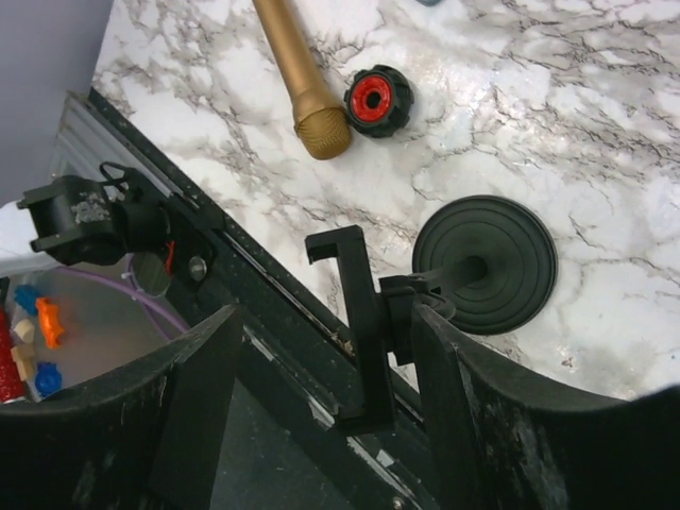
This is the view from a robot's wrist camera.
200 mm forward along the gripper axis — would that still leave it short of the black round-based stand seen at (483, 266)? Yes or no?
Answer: no
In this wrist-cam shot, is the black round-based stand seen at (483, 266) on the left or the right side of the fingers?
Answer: right
